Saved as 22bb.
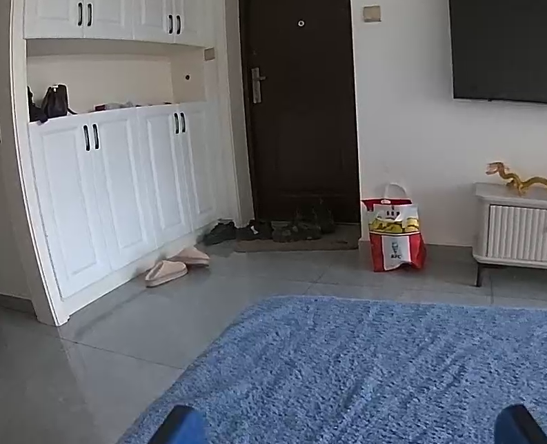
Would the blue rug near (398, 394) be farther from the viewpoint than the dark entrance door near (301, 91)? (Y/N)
N.
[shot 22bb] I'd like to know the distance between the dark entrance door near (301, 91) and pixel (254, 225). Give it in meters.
0.96 m.
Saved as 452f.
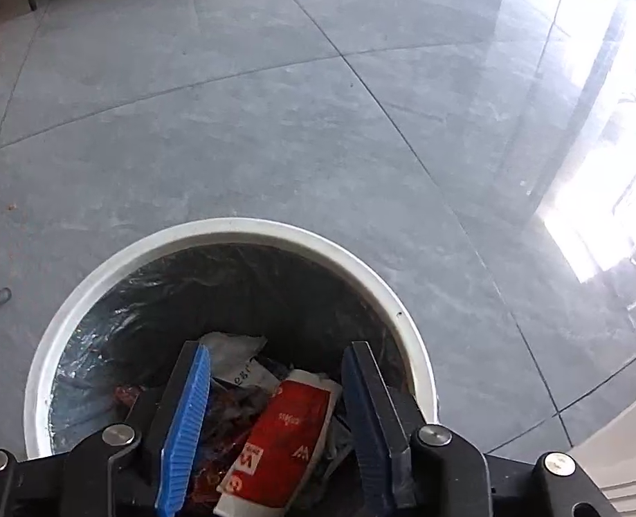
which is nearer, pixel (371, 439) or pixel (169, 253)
Pixel (371, 439).
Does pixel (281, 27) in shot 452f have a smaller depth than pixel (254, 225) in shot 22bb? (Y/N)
Y.
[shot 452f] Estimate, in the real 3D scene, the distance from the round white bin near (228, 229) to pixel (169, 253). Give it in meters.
0.04 m.
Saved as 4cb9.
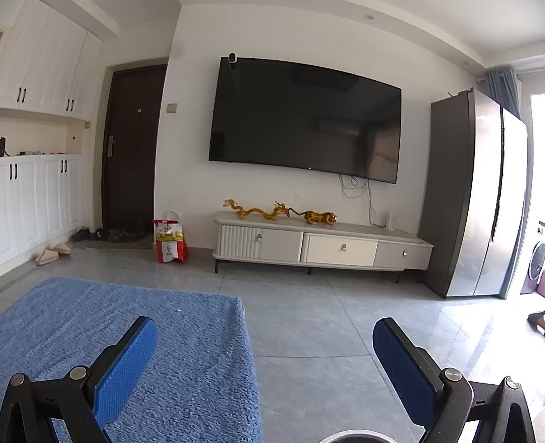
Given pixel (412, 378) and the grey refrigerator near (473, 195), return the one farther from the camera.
The grey refrigerator near (473, 195).
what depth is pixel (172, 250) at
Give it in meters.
1.84 m.
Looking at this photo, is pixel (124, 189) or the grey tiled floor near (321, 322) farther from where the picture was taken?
Pixel (124, 189).
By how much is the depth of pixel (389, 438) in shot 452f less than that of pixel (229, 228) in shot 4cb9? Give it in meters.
1.67 m.
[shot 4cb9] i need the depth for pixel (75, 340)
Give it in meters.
0.32 m.
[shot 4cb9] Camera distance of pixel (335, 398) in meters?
0.76 m.
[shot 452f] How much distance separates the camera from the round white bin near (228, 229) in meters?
0.28 m.
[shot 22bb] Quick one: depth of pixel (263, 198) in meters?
3.12 m.
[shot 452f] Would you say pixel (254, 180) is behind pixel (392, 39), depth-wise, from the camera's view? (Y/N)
N.
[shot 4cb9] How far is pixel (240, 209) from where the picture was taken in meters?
1.90 m.
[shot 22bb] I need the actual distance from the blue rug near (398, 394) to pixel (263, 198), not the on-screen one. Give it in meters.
2.76 m.
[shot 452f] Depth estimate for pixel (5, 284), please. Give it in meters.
0.53 m.
